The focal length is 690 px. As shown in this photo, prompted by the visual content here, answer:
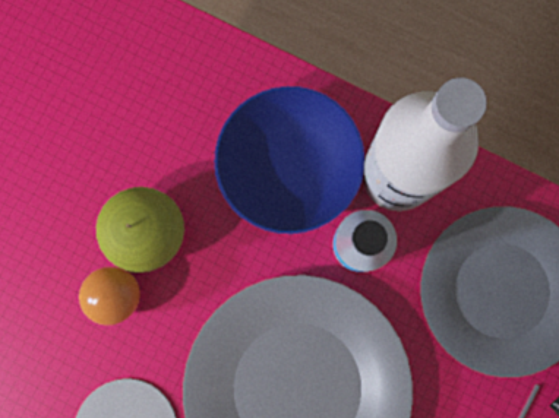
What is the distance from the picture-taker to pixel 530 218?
0.682m

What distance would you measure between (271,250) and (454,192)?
0.198 metres

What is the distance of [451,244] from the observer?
685mm

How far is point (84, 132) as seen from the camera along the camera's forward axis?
2.384 ft

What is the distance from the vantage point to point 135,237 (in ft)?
2.091

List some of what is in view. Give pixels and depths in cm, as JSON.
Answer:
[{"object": "bottle", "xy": [425, 145], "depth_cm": 47.3}, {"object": "ball", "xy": [109, 295], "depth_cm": 65.3}, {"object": "plate", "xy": [297, 393], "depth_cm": 68.7}]

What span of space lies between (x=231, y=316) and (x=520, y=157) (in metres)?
0.947

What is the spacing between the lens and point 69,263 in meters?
0.714

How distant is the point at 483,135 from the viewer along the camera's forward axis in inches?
56.36

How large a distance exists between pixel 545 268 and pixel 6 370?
1.809ft

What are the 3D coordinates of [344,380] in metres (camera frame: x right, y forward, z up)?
(0.065, 0.686, -0.170)

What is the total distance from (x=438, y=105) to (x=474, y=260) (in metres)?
0.322

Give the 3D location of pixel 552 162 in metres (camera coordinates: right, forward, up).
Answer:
(0.572, 1.419, 0.096)

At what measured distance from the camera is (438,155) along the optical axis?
0.478 m

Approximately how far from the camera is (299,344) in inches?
27.21
